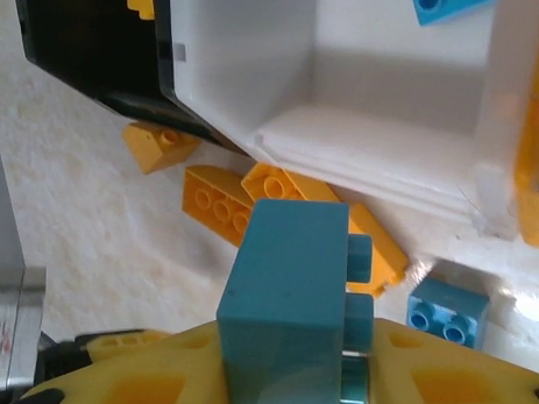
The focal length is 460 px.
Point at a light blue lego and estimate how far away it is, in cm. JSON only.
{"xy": [290, 319], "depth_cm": 7.0}
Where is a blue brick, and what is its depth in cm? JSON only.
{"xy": [448, 311], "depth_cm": 20.0}
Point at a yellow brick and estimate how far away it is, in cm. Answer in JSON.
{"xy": [158, 148], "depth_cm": 27.3}
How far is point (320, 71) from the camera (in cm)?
22.4
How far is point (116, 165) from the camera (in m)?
0.37
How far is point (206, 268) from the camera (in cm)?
33.2
